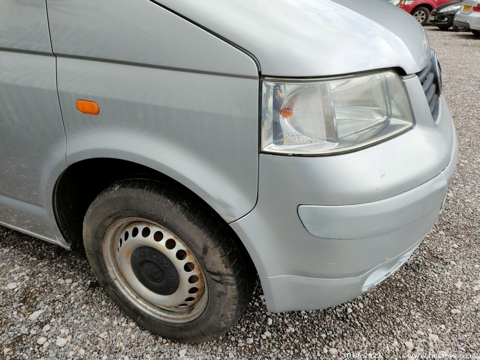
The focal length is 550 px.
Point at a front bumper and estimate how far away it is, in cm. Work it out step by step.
Position in the image: (353, 198)
Opposite edges: (261, 277), (453, 133)
Span in pixels = sqrt((453 - 261)**2 + (277 - 133)**2) = 240 px
Actual span ~ 70.0 cm
Depth = focal length * actual span / span in pixels = 550 * 70.0 / 240 = 160.4 cm
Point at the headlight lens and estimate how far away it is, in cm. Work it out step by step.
Position in the image: (332, 114)
Opposite edges: (261, 123), (408, 104)
Span in pixels = sqrt((408 - 261)**2 + (123 - 104)**2) = 148 px
Actual span ~ 41.1 cm
Depth = focal length * actual span / span in pixels = 550 * 41.1 / 148 = 152.7 cm
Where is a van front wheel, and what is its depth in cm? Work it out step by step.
Position in the image: (167, 259)
Opposite edges: (96, 198), (236, 320)
Span in pixels = sqrt((236 - 96)**2 + (320 - 198)**2) = 186 px
Actual span ~ 62.5 cm
Depth = focal length * actual span / span in pixels = 550 * 62.5 / 186 = 184.8 cm
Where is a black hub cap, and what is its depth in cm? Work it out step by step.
Position in the image: (154, 270)
Opposite edges: (134, 250), (175, 291)
Span in pixels = sqrt((175 - 134)**2 + (291 - 250)**2) = 58 px
Actual span ~ 20.1 cm
Depth = focal length * actual span / span in pixels = 550 * 20.1 / 58 = 190.6 cm
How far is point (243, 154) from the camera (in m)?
1.560
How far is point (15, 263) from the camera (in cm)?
242.1
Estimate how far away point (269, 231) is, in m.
1.626
